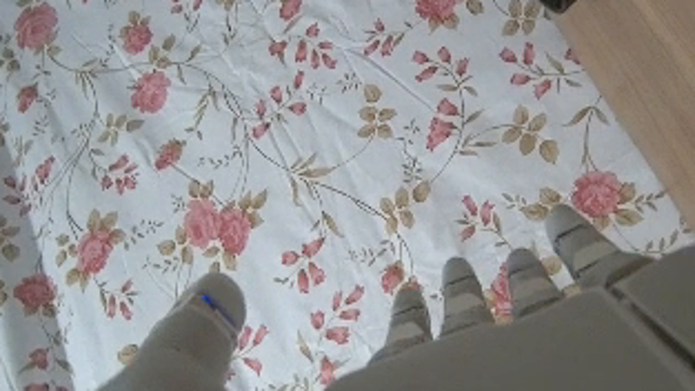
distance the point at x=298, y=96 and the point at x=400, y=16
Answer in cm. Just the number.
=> 15.9
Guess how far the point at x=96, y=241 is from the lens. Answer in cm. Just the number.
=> 70.6
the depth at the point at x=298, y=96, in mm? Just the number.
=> 646
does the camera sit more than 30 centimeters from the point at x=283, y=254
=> yes
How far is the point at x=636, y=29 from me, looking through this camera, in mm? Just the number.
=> 365
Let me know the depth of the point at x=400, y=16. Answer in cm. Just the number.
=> 61.6
